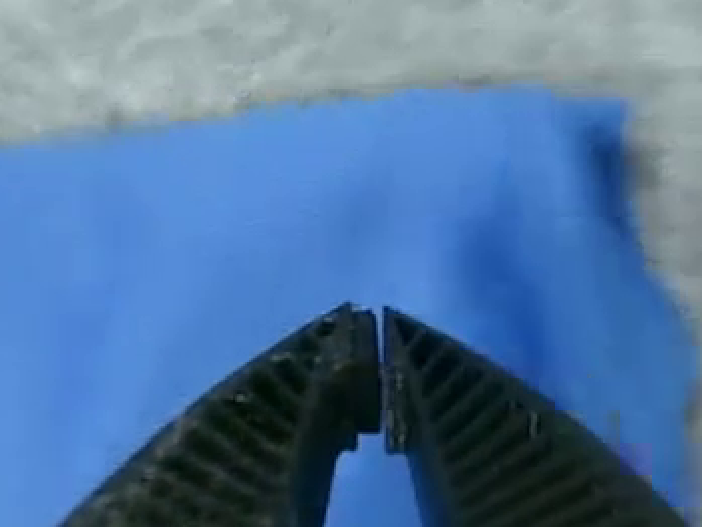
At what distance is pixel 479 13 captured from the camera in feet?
0.514

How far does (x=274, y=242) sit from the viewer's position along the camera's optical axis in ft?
0.536

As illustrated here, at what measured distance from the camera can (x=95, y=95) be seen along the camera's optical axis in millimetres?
166

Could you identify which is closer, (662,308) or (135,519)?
(135,519)

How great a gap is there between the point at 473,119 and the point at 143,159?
0.192 ft

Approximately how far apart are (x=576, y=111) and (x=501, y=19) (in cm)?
2.1

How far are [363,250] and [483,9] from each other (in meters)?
0.047

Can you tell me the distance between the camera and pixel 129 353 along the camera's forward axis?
0.168 meters

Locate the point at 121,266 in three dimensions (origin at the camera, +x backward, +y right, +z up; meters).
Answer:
(-0.167, -0.040, 0.000)

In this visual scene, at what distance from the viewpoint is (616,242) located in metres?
0.155

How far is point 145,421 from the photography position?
16.9 centimetres

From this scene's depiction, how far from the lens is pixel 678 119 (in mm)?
155

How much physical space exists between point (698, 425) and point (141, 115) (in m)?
0.113

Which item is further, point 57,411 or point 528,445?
point 57,411

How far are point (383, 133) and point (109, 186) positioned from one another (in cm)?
4.9

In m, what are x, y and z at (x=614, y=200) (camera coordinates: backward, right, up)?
(-0.156, 0.046, 0.011)

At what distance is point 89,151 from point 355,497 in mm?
76

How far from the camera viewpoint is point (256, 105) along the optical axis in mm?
163

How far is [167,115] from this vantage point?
164 mm

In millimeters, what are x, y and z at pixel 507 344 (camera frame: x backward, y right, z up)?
(-158, 27, -14)

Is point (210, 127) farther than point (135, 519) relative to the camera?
Yes
